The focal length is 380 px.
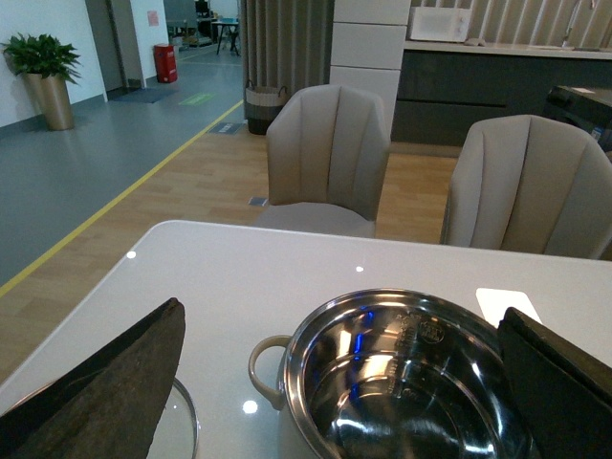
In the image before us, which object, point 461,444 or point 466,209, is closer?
point 461,444

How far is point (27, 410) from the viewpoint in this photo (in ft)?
0.202

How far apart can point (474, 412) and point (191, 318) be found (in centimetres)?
41.6

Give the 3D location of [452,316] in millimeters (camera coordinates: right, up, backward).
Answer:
(158, -88, -409)

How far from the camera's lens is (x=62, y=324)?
22.99 inches

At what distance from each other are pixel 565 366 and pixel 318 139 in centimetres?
131.9

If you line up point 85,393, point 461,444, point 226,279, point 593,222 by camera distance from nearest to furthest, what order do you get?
point 85,393 → point 461,444 → point 226,279 → point 593,222

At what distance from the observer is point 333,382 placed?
1.379 feet

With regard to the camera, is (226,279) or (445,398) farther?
(226,279)

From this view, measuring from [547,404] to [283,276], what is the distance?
0.628 meters

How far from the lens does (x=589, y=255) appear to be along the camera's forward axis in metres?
1.037

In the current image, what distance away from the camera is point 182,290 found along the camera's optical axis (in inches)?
26.19

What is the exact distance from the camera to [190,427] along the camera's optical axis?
437mm

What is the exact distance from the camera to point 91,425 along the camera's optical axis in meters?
0.063

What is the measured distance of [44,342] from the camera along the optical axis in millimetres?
548

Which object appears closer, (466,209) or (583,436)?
(583,436)

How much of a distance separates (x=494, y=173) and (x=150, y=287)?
0.915 meters

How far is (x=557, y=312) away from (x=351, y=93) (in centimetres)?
90.7

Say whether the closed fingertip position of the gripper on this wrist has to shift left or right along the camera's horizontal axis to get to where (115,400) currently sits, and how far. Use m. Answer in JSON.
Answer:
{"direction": "left", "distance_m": 0.044}

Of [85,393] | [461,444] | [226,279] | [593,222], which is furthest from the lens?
[593,222]

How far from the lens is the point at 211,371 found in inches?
20.05

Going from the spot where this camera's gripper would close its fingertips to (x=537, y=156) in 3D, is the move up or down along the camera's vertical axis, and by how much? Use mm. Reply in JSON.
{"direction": "up", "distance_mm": 236}

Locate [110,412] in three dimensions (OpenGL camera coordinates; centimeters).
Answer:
(-3.5, -3.2, -6.8)

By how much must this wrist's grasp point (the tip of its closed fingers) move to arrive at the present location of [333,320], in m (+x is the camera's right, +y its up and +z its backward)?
(0.021, -0.069, -0.304)

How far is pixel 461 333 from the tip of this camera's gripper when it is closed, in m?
0.350

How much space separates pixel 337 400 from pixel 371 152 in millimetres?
999

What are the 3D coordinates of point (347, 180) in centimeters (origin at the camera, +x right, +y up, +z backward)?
(15.4, 20.1, -139.9)
